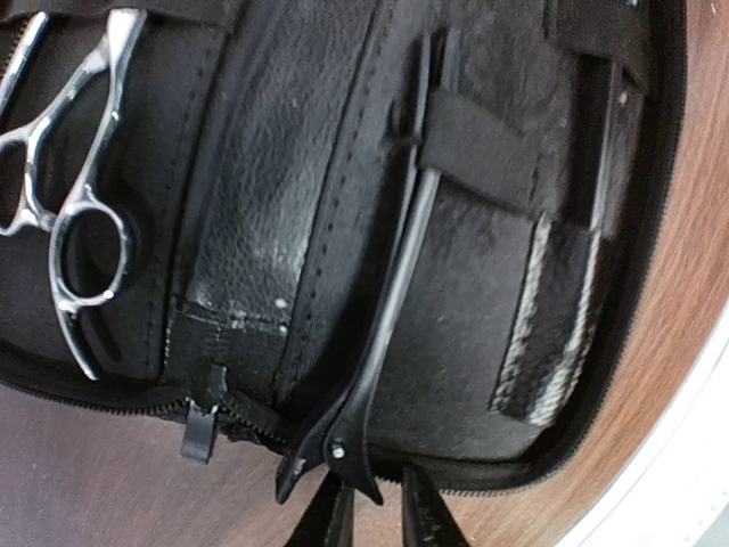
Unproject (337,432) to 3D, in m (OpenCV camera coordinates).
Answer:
(-0.009, 0.035, 0.086)

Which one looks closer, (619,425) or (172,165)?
(172,165)

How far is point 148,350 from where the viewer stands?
0.083 metres

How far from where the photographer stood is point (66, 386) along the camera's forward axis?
78 millimetres

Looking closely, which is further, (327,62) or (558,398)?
(558,398)

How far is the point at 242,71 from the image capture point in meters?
0.074

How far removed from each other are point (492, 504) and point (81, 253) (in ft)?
0.475

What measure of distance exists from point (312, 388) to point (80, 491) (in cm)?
10.6

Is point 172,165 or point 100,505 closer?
point 172,165

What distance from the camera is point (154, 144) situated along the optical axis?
74 mm

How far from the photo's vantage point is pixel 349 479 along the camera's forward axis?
0.086 m

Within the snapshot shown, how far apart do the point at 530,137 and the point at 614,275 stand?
0.046 metres

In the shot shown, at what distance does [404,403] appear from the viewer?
0.093m

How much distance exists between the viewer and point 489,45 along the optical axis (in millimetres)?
79

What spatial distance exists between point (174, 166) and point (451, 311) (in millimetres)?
73

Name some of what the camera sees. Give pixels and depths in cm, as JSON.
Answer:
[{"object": "case", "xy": [285, 228], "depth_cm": 8.1}]

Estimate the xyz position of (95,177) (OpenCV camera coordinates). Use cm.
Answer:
(-6.4, -2.5, 7.0)

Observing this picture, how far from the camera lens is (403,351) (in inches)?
3.55
